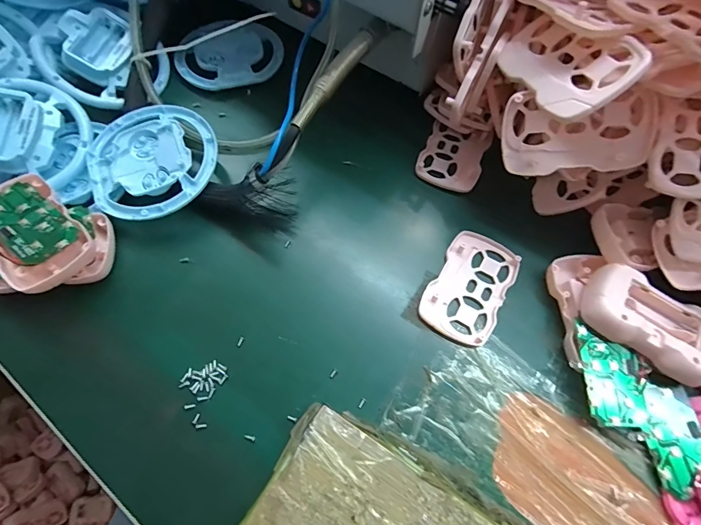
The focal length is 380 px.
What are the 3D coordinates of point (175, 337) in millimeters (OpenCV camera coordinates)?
(-124, 53, 269)

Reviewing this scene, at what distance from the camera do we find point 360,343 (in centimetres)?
27.3

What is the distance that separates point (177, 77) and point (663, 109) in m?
0.41

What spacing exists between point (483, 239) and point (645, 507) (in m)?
0.20

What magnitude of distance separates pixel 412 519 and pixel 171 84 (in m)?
0.42

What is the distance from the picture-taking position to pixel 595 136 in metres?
0.25

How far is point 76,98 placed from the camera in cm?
33.1

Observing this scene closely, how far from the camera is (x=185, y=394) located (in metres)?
0.25

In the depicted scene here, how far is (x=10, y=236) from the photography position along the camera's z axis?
0.26m

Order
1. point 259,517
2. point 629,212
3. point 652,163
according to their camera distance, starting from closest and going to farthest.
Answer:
point 259,517 → point 652,163 → point 629,212

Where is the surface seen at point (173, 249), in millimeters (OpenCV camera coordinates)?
(-138, -10, 298)

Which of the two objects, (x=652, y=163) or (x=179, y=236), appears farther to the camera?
(x=179, y=236)

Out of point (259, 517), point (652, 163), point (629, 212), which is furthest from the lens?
point (629, 212)

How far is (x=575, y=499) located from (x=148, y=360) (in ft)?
0.96

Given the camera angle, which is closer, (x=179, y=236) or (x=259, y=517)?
(x=259, y=517)

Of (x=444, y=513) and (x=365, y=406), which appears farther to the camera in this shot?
(x=365, y=406)

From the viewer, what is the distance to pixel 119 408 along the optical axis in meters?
0.25

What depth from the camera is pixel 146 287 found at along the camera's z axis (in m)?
0.29

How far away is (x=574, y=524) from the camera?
234 millimetres

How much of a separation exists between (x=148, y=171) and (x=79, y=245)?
3.23 inches

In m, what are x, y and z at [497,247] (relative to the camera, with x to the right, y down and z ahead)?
(0.119, -0.012, 0.307)

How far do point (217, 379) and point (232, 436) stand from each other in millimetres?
38

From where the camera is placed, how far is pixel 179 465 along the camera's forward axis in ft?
0.77
